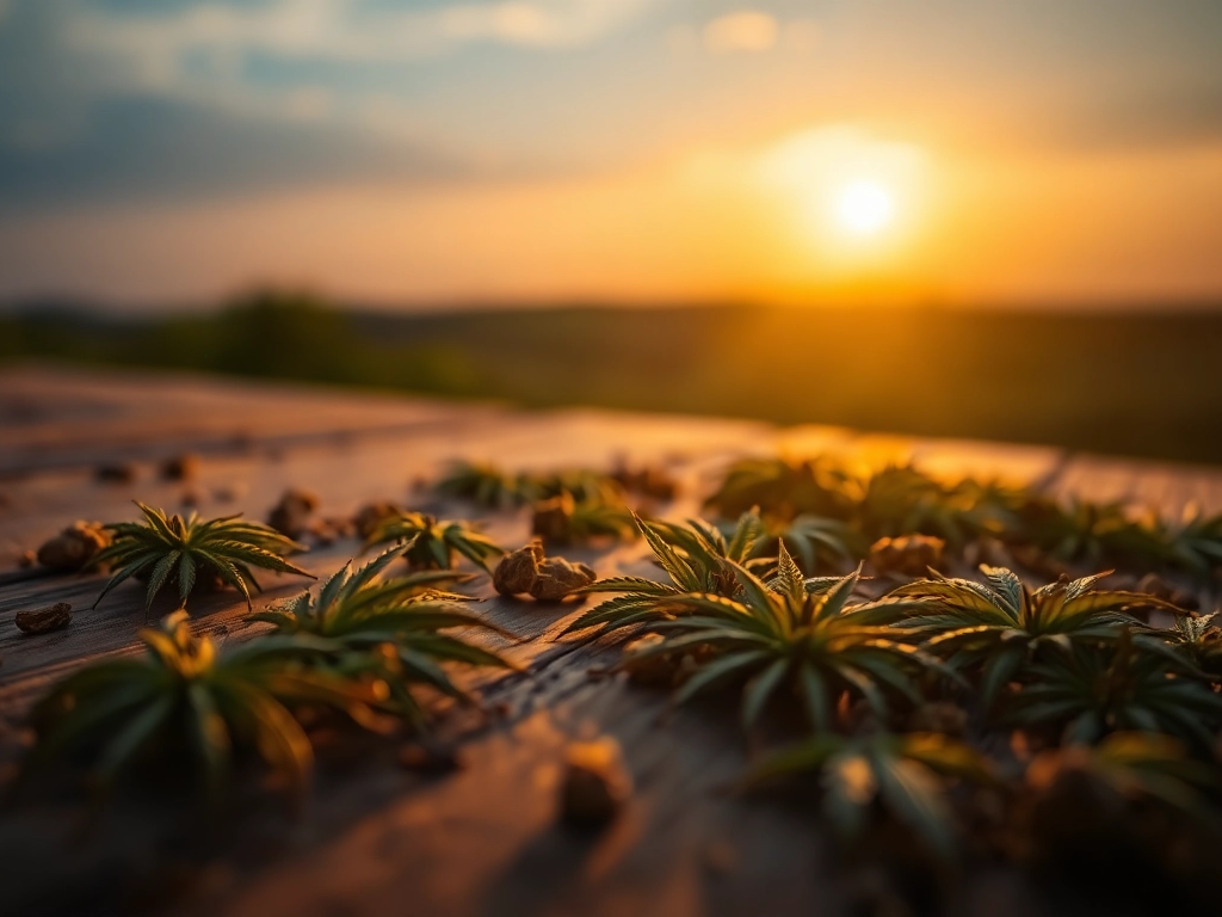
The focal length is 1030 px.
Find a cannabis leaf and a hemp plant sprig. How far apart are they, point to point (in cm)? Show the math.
Cannabis leaf: at (190, 706), depth: about 23.1 cm
Hemp plant sprig: at (383, 628), depth: about 27.4 cm
Gap in the image plane: about 3.8 cm
Depth gap = 27.4 - 23.1 = 4.3 cm
Straight-line distance = sqrt(gap in the image plane^2 + depth gap^2) = sqrt(3.8^2 + 4.3^2) = 5.7 cm
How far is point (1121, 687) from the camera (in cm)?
25.8
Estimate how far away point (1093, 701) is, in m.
0.259
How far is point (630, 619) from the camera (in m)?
0.318
